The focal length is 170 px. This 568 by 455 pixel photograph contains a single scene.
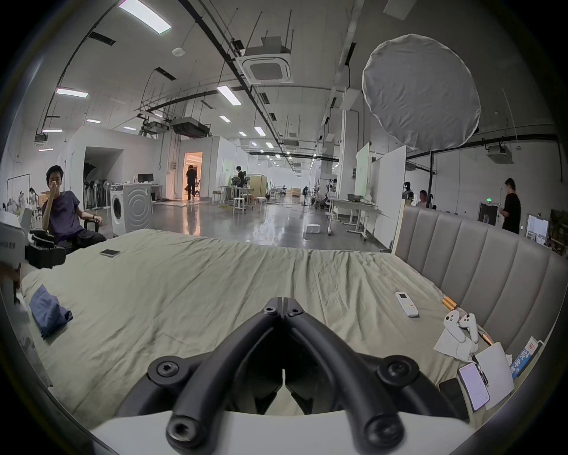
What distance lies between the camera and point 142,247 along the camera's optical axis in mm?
737

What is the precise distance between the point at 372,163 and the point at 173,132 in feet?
26.22

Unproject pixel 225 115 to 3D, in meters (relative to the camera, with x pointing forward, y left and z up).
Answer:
(6.386, 2.743, 5.214)

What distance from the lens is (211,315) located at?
1.321ft

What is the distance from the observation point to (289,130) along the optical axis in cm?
728.0

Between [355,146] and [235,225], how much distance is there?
490.7 cm

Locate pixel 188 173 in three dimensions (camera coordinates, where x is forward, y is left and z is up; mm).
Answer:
(6534, 4307, 2450)

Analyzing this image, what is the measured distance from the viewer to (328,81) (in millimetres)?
4247

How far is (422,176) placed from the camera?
665.0 cm

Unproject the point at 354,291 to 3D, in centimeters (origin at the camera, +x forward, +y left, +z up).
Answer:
(58.2, -27.2, -24.4)

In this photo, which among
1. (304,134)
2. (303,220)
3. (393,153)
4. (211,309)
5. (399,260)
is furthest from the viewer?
(304,134)

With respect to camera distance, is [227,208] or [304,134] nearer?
[227,208]

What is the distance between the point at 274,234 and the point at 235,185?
3937mm

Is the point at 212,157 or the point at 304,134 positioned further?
the point at 304,134

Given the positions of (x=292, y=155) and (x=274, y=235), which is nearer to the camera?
(x=274, y=235)

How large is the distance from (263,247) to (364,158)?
12.692 ft

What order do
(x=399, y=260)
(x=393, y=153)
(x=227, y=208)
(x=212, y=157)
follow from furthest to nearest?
(x=212, y=157), (x=227, y=208), (x=393, y=153), (x=399, y=260)

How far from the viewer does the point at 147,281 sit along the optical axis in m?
0.47

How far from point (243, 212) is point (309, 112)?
5215 millimetres

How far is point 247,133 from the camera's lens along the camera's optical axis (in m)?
7.10

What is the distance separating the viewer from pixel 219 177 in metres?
6.76

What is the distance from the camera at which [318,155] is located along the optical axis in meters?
6.98

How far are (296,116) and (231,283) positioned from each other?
798.9 cm
